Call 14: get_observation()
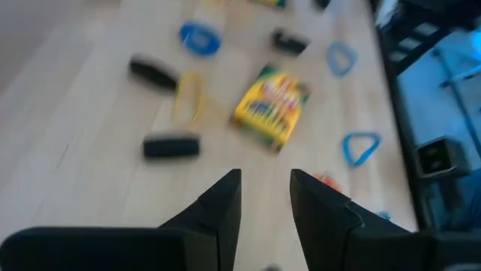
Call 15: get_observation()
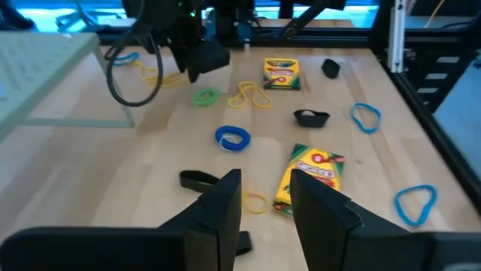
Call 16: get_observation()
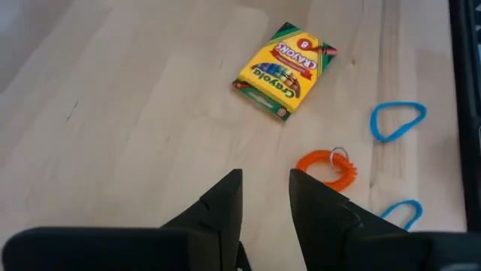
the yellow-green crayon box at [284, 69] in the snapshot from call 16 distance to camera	264 millimetres
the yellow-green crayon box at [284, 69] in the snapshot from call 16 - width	72 millimetres
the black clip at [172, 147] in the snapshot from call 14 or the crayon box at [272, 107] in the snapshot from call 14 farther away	the crayon box
